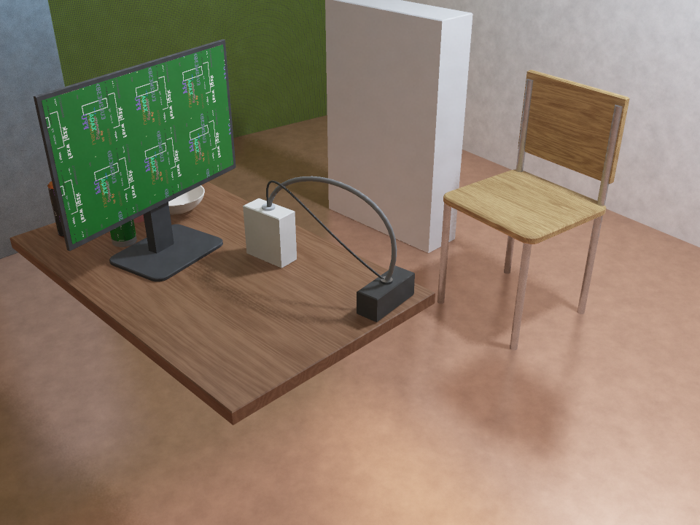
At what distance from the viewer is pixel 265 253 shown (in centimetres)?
165.1

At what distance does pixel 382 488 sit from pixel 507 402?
21.94 inches

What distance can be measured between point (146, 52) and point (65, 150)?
2.799m

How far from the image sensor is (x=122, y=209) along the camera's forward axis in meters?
1.538

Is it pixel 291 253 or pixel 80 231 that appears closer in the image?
pixel 80 231

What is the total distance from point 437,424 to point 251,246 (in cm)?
97.1

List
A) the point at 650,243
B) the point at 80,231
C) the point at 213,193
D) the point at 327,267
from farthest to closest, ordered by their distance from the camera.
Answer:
the point at 650,243
the point at 213,193
the point at 327,267
the point at 80,231

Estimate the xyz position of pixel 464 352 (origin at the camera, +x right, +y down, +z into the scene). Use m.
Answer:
(0.406, 0.320, 2.629)

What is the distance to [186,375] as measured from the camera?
4.309 feet

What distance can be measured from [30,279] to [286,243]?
1.874 m

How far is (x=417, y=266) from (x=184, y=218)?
148.5 centimetres

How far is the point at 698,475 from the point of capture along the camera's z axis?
6.960 ft

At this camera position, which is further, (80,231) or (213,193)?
(213,193)

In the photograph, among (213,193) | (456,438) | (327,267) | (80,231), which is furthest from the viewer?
(456,438)

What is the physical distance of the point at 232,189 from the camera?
151.24 inches

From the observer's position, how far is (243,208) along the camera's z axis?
163.6 centimetres

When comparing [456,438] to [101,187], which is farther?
[456,438]

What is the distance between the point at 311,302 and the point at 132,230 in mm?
499

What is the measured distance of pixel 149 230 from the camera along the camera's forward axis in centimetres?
165.4

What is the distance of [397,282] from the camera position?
1.479 metres

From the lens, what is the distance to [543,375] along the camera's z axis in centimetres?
251.8

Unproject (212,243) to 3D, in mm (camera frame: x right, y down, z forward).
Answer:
(-319, -43, 1716)

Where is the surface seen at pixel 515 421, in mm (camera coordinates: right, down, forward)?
(520, 500, 2318)
